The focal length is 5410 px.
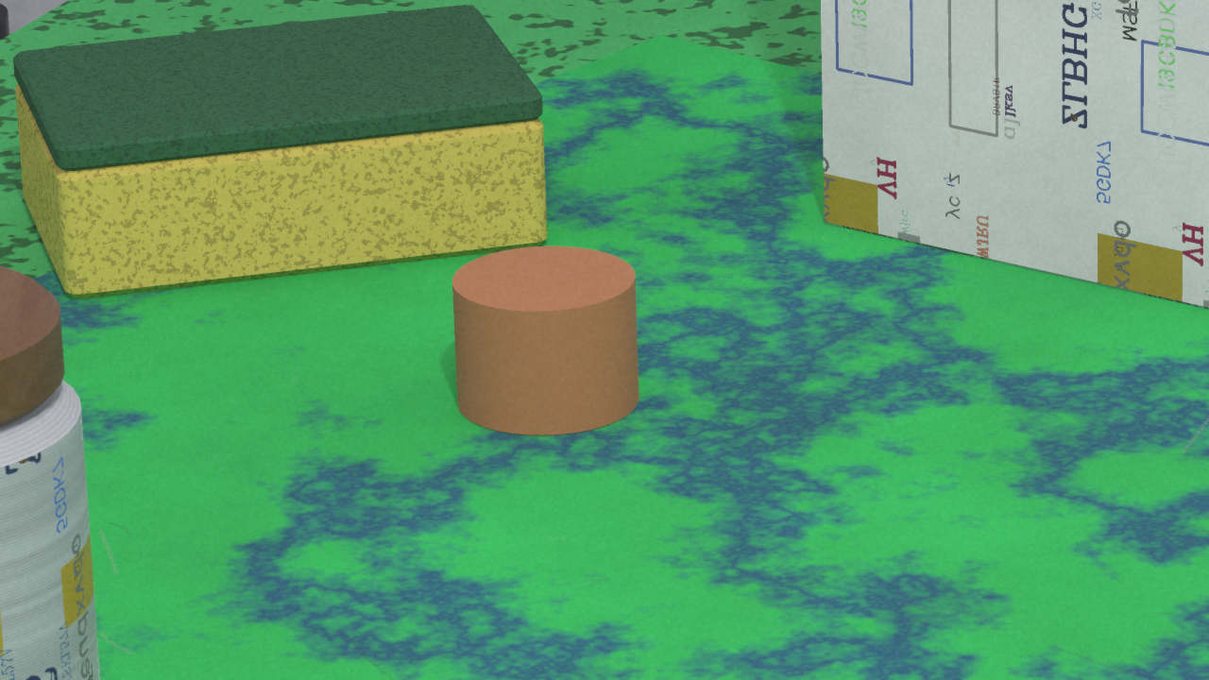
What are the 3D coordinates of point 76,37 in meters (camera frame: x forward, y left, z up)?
(1.386, 0.135, 0.078)

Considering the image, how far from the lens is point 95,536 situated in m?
1.08

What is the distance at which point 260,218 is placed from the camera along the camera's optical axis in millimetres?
1210

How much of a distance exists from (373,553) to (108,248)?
0.16m

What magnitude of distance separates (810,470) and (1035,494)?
4.7cm

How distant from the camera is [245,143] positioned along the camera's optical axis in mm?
1203

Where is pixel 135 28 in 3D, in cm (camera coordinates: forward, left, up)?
(139.1, 12.1, 8.0)

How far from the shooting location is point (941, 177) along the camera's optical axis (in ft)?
3.98

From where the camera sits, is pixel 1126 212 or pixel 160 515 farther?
pixel 1126 212

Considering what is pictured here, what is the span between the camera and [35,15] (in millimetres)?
2940

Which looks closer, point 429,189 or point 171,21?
point 429,189

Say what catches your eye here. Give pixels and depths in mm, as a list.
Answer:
- sponge [279,150]: 1207 mm

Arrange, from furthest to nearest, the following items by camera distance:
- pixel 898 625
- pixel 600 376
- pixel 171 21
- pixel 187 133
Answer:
1. pixel 171 21
2. pixel 187 133
3. pixel 600 376
4. pixel 898 625

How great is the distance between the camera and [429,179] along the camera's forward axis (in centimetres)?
121.7

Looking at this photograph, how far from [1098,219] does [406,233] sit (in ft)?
0.51

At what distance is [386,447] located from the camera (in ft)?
3.69

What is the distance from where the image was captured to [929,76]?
47.54 inches

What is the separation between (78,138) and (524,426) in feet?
0.46
